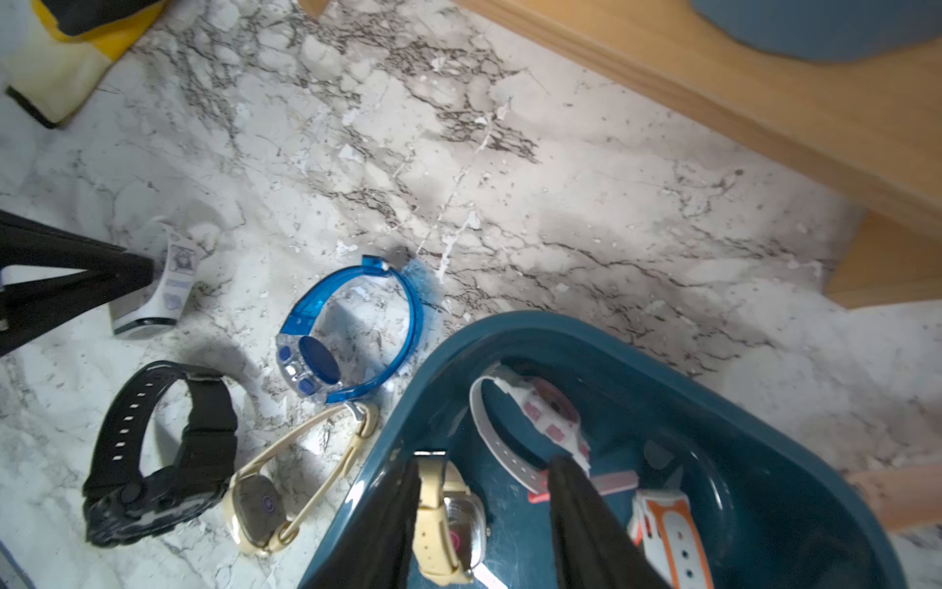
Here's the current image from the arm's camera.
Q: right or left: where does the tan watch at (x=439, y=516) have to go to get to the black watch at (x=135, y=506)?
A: left
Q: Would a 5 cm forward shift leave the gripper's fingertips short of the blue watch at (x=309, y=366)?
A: yes
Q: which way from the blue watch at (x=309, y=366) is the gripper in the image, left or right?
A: right
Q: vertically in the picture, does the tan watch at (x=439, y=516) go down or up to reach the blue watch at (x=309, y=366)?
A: up
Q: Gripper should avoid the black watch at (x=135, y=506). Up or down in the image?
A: up
